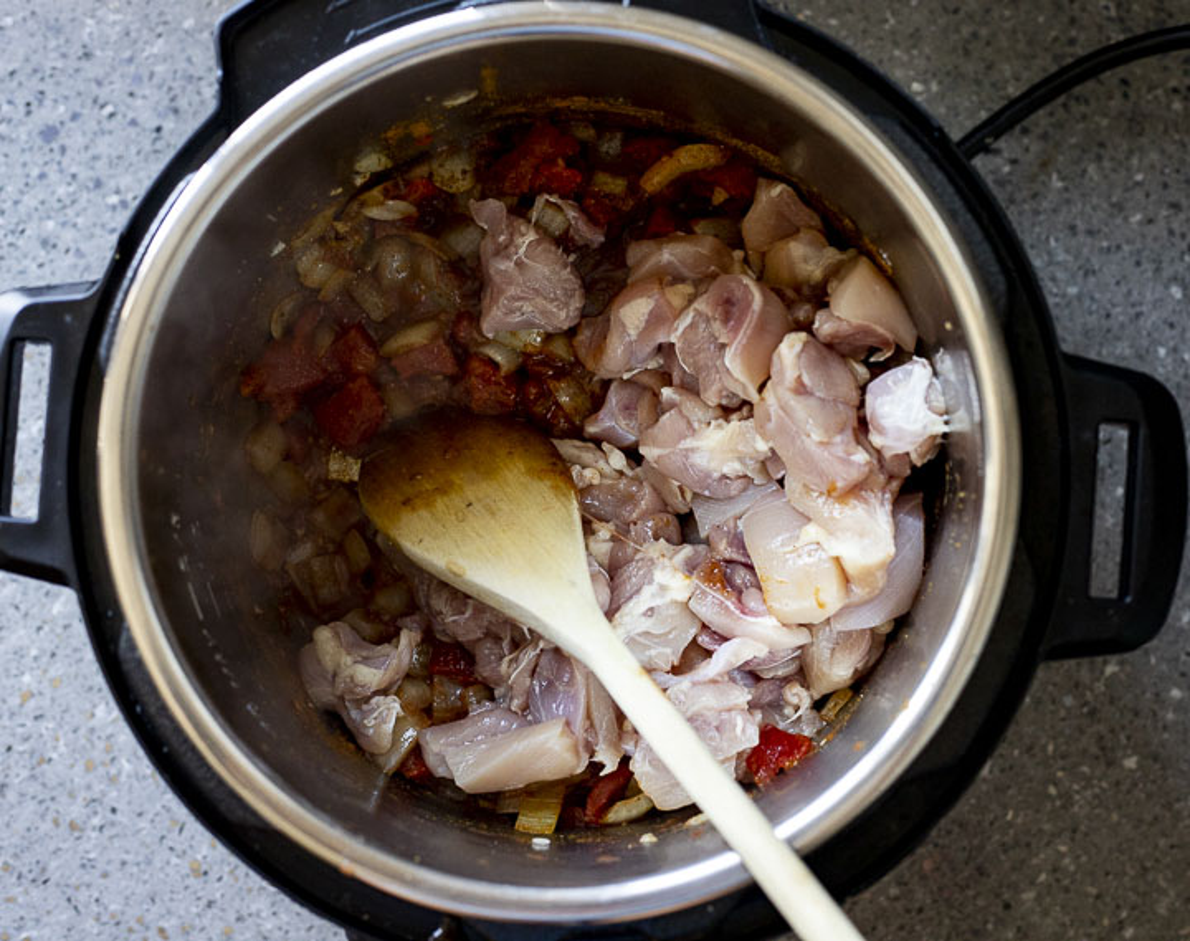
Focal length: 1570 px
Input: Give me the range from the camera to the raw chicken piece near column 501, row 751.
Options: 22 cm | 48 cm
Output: 48 cm
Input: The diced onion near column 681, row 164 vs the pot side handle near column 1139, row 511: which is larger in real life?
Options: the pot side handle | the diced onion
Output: the pot side handle
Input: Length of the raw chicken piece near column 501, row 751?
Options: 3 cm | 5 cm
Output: 5 cm
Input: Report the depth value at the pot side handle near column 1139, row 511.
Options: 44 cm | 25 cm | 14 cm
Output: 44 cm
